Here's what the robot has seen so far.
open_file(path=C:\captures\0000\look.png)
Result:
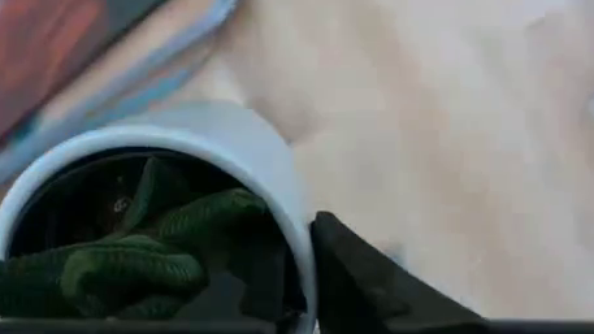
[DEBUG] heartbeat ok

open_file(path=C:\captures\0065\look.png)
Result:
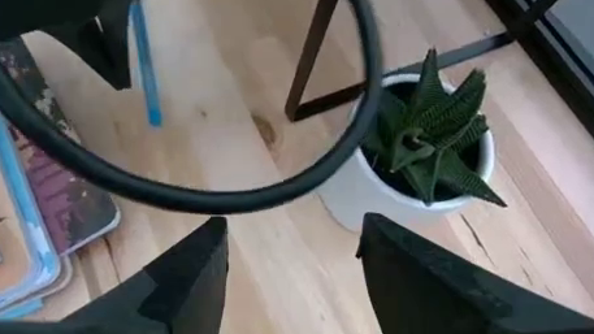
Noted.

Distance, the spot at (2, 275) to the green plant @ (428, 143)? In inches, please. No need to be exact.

about 8 inches

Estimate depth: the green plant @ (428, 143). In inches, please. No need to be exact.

about 8 inches

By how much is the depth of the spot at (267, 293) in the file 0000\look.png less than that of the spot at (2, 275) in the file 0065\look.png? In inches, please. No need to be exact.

5 inches

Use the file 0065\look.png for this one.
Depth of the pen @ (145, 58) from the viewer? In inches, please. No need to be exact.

about 11 inches

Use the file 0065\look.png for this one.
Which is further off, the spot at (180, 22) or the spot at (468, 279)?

the spot at (180, 22)

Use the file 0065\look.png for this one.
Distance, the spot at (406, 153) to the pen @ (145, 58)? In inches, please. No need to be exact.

about 8 inches

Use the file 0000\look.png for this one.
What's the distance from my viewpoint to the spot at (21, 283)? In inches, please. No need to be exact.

about 3 inches

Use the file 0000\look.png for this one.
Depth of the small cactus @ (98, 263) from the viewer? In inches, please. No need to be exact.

about 3 inches

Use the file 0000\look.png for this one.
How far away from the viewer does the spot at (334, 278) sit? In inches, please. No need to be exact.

about 3 inches

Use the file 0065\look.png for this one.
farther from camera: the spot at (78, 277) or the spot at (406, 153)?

the spot at (78, 277)

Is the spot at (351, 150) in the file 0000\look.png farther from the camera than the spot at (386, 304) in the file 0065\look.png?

yes

